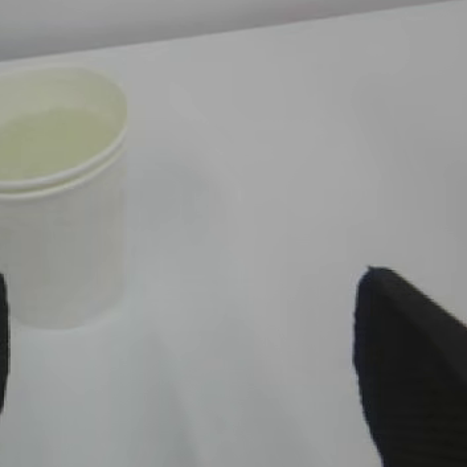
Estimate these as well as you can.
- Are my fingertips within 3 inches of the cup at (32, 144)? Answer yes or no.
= no
